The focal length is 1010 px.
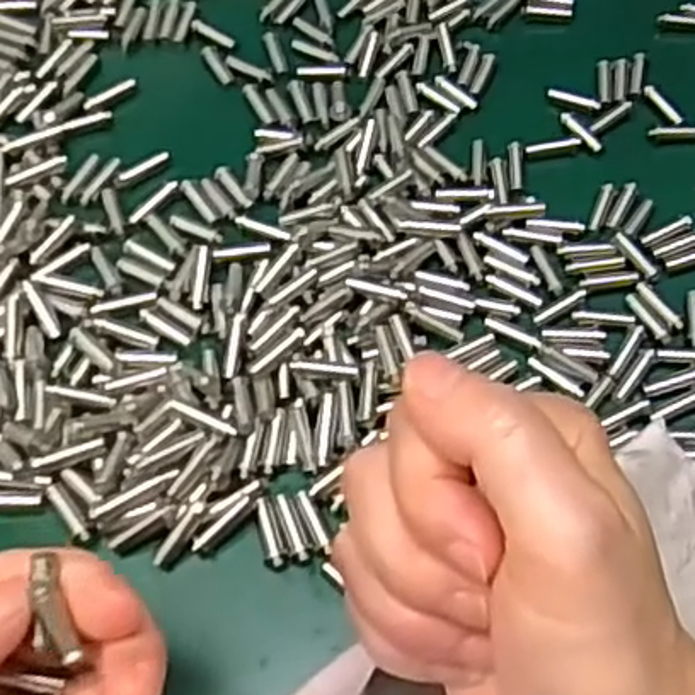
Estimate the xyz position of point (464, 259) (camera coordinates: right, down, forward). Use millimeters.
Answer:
(40, -30, 343)

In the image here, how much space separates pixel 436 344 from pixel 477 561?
0.127 metres

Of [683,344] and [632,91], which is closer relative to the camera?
[683,344]

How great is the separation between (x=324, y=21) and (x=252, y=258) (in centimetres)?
11.3

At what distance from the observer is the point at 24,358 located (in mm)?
342

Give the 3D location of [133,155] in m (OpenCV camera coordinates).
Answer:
(-0.077, -0.071, 0.376)

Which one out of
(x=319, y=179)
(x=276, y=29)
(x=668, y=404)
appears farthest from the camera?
(x=276, y=29)

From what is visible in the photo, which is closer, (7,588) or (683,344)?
(7,588)

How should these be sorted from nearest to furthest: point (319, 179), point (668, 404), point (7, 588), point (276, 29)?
point (7, 588)
point (668, 404)
point (319, 179)
point (276, 29)

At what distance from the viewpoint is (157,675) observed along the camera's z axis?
244mm

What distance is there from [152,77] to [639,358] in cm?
21.4

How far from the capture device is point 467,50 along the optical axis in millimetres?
385

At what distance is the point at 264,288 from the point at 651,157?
14.8 centimetres

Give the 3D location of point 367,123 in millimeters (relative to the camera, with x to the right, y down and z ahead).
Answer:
(7, -83, 370)

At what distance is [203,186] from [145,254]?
0.032 m

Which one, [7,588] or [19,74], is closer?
[7,588]

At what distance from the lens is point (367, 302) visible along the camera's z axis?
0.340m

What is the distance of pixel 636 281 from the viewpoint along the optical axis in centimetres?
33.3

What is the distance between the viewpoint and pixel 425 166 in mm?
361

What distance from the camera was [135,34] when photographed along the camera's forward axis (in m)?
0.403

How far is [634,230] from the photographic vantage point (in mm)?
340

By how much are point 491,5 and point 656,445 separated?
197mm

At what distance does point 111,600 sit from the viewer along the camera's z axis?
24.6cm
